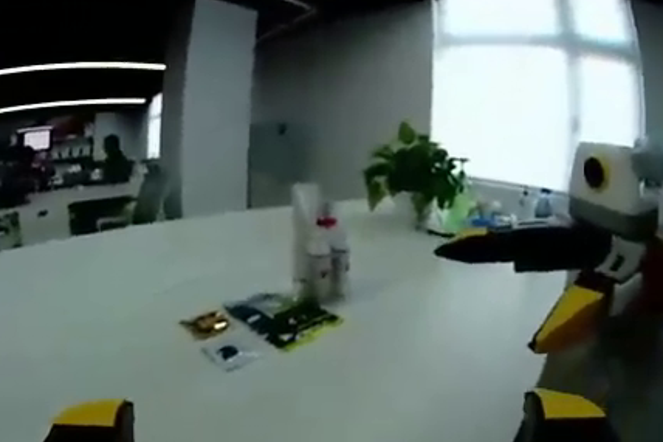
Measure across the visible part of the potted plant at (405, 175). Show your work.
Real size: about 39.5 cm
Opposite edges: (372, 153), (454, 207)
Size in pixels = sqrt((454 - 372)^2 + (207 - 153)^2) = 98 px
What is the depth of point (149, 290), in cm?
51.7
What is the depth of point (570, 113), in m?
1.72
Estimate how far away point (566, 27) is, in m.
1.52
